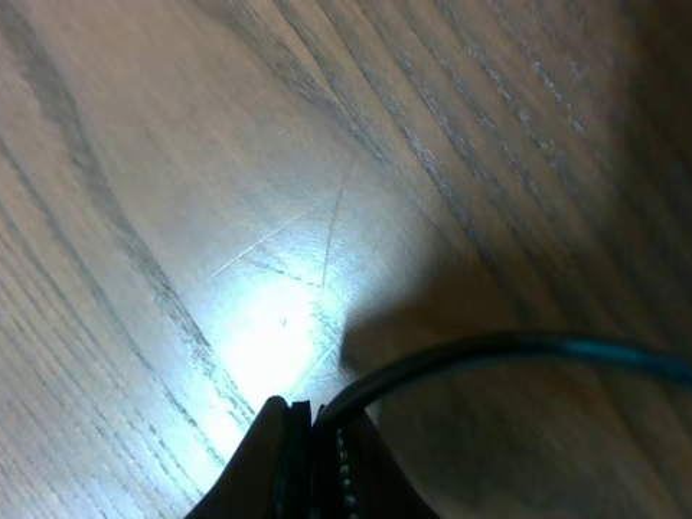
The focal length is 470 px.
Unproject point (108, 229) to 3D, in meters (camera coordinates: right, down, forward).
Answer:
(-0.065, -0.008, 0.123)

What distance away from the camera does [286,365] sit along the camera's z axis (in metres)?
0.119

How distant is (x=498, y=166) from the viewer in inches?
4.06

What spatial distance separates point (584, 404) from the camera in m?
0.107

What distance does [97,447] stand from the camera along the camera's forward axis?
13.5cm

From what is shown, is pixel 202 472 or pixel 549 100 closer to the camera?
pixel 549 100

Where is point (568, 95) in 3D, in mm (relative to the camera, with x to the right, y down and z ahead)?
(45, -33, 98)

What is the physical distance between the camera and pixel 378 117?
10.6 centimetres

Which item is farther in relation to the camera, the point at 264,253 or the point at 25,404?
the point at 25,404

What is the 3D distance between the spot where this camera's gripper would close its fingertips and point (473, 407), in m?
0.041

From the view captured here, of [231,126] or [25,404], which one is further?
[25,404]

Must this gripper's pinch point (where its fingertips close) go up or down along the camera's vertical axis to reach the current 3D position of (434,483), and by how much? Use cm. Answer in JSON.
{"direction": "down", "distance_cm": 2.1}

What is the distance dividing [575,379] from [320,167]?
0.075 meters

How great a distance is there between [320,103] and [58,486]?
0.459 feet

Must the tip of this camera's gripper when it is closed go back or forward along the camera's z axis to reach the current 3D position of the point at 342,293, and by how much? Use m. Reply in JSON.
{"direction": "forward", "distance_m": 0.019}

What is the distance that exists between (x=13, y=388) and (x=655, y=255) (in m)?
0.176

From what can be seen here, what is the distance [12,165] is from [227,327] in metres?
0.078

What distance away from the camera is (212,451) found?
0.127 metres

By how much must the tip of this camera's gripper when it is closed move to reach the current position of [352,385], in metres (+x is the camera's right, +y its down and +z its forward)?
(0.009, -0.003, 0.021)

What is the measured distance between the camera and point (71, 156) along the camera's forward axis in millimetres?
122

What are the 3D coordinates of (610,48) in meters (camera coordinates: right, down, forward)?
(0.052, -0.042, 0.096)

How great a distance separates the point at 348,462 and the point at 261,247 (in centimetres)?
6.1

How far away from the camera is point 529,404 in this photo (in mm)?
109

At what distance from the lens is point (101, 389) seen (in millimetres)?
131

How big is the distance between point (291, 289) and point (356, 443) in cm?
5.0
